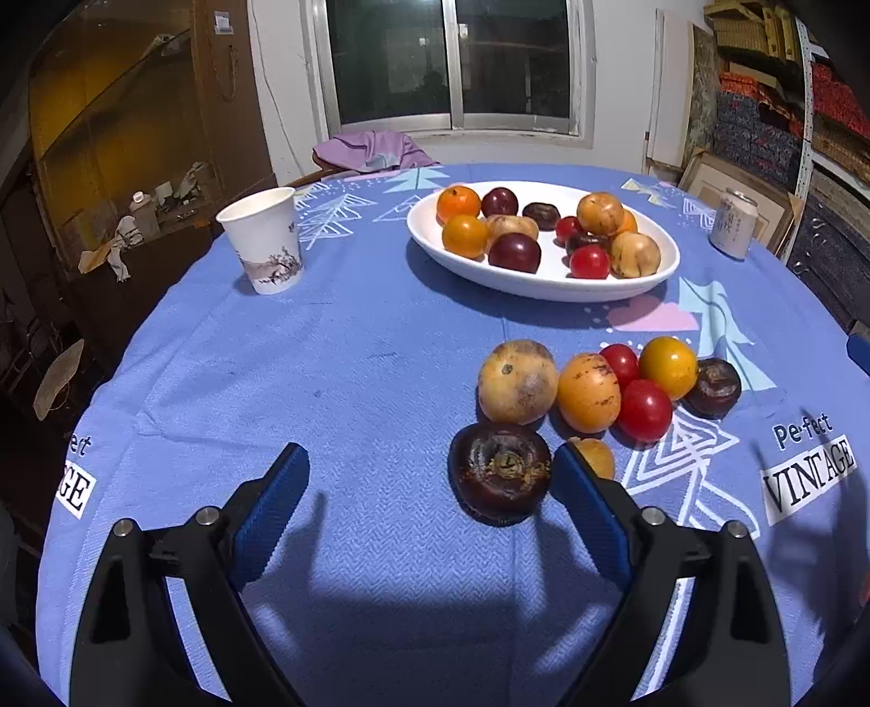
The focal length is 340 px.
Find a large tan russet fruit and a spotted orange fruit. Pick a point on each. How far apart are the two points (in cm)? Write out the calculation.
Large tan russet fruit: pixel (517, 380), depth ≈ 14.8 cm
Spotted orange fruit: pixel (589, 392), depth ≈ 13.9 cm
Gap across the image ≈ 3.3 cm
Depth gap = 14.8 − 13.9 = 0.9 cm
Total distance = √(gap across the image² + depth gap²) = √(3.3² + 0.9²) = 3.4 cm
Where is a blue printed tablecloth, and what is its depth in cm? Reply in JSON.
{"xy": [354, 353], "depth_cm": 21.3}
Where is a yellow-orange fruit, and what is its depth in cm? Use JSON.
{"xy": [667, 367], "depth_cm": 14.6}
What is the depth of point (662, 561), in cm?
5.0
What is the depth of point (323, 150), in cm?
94.1
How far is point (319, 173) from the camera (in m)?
0.979
